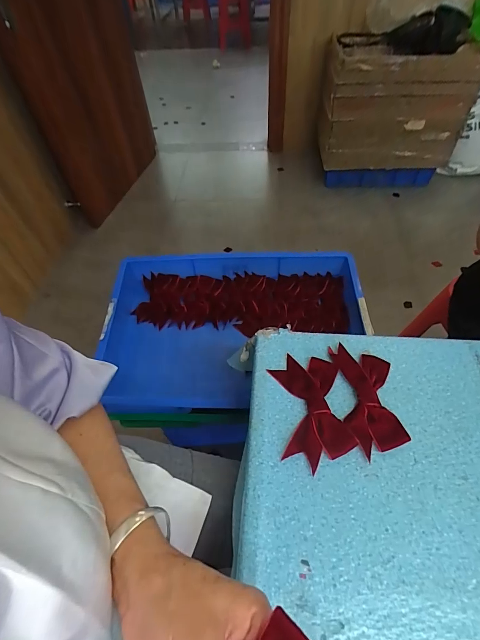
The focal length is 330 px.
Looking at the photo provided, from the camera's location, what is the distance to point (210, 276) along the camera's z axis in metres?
0.813

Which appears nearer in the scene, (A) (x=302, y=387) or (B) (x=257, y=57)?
(A) (x=302, y=387)

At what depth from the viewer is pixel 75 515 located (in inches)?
8.36

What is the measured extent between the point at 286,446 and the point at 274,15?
1.990 m

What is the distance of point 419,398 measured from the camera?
41.2cm

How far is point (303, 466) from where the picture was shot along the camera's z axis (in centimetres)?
37.1

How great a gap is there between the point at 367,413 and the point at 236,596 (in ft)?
0.816

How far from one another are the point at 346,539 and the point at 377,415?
0.137 m

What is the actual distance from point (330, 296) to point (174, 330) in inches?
14.88

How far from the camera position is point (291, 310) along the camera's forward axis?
0.772 meters

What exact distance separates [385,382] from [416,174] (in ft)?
5.696

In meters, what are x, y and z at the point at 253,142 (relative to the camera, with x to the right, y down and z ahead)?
(0.095, -1.225, 2.263)

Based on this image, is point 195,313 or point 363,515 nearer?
point 363,515

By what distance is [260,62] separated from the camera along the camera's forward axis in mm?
2253

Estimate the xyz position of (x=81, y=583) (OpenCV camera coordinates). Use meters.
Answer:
(-0.096, 0.160, 0.199)

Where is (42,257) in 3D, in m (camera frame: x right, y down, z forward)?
(-0.974, -0.307, 1.614)

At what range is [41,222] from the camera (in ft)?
5.370

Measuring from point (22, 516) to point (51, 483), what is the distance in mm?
23

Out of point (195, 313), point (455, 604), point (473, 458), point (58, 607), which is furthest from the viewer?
point (195, 313)

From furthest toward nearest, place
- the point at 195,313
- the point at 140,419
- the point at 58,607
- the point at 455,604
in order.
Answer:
the point at 195,313
the point at 140,419
the point at 455,604
the point at 58,607

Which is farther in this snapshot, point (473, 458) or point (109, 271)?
point (109, 271)

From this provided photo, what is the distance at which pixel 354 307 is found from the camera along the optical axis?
728 millimetres

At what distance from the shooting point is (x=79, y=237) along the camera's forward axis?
1692 millimetres
